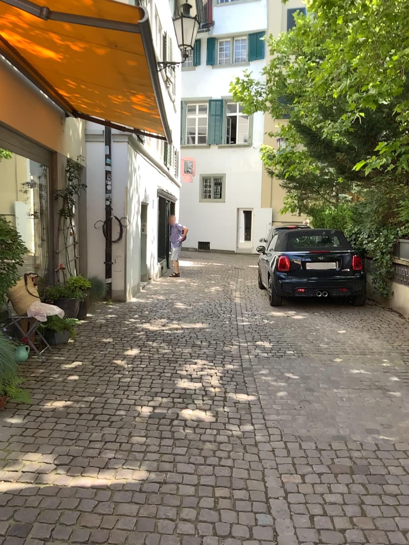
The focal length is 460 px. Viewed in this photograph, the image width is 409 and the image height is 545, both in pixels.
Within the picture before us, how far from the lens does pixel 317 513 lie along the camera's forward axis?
2.32 meters

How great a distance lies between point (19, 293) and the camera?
4199 millimetres

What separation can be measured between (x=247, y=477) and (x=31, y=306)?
2730 millimetres

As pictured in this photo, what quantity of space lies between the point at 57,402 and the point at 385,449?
239 centimetres

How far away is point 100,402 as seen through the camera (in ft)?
11.7

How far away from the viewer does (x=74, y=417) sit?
330 centimetres

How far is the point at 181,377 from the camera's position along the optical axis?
4.25 metres

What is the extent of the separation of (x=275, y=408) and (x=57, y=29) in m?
3.30

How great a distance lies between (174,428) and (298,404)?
108 centimetres

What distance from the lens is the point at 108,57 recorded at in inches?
146

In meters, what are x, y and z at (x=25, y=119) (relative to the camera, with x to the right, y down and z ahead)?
(-1.94, -1.63, 4.90)

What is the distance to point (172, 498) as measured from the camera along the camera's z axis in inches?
94.2

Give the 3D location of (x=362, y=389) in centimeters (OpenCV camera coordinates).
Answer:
(138, 104, 399)

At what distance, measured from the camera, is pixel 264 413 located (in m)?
3.52

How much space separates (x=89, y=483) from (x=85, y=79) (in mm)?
3745

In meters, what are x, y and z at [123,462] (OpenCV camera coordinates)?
(-0.49, 1.14, 2.72)

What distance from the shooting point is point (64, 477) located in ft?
8.29
